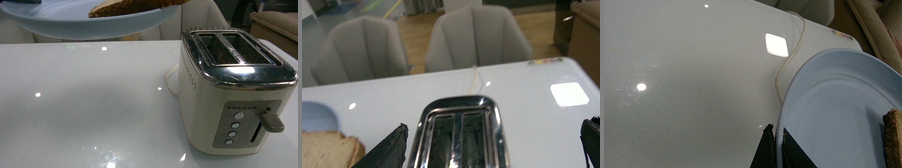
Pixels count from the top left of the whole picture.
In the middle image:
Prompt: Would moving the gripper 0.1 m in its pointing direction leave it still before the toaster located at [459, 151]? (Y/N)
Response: Y

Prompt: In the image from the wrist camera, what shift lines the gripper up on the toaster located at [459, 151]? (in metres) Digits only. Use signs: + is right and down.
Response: [-0.022, +0.195]

